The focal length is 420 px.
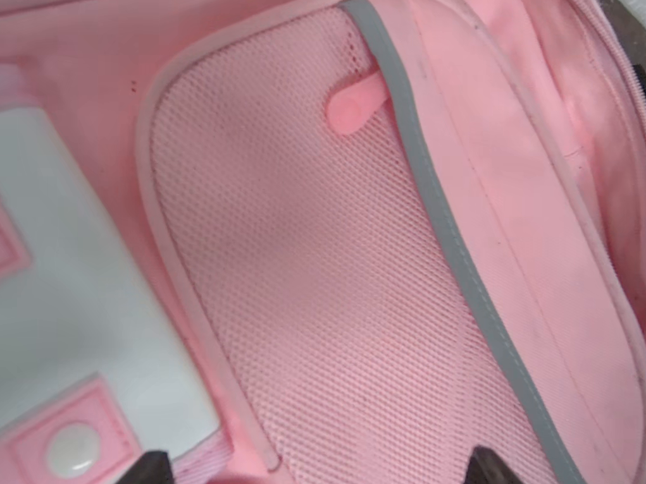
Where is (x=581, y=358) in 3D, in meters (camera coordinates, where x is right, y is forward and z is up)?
(0.107, 0.178, -0.045)

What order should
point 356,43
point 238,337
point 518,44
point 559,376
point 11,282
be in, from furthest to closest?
point 518,44
point 559,376
point 356,43
point 238,337
point 11,282

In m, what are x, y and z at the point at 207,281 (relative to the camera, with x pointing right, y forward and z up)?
(-0.034, 0.126, -0.011)

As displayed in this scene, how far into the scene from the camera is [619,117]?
20.1 cm

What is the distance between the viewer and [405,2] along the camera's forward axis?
0.159 meters

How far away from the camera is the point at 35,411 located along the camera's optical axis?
106 millimetres

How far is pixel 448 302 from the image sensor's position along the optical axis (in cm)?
16.2

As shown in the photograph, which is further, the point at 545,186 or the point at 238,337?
the point at 545,186

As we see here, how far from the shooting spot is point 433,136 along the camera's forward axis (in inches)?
6.30

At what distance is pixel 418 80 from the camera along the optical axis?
0.518 feet

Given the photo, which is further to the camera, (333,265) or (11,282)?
(333,265)

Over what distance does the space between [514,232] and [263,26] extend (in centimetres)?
12.1

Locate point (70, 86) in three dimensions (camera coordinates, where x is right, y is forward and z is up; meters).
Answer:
(-0.070, 0.116, 0.041)

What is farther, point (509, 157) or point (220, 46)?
point (509, 157)

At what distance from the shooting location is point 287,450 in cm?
13.2

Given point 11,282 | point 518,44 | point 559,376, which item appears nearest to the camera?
point 11,282

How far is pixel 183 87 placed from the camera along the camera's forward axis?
12.5 centimetres

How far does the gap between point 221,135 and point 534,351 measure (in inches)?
5.55

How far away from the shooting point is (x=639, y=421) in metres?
0.182

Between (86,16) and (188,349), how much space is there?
93 mm

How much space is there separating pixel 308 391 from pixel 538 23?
7.38 inches

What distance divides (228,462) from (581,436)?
0.138m

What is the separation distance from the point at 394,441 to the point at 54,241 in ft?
0.397
